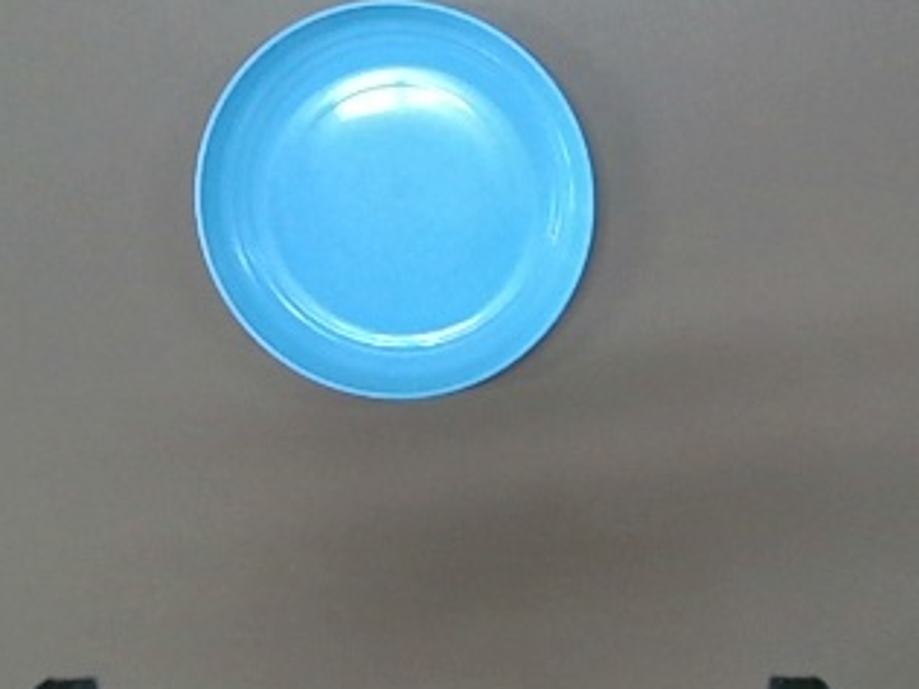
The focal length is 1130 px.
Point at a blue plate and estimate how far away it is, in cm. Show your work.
Pixel: (394, 164)
Edge pixels: (196, 199), (591, 199)
Size in pixels = 591 - 196 = 395 px
Physical size ~ 19.5 cm
Distance from the camera = focal length * physical size / size in pixels = 1130 * 19.5 / 395 = 55.8 cm
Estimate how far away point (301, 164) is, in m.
0.57
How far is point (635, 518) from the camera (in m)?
0.60
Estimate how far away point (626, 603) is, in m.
0.60
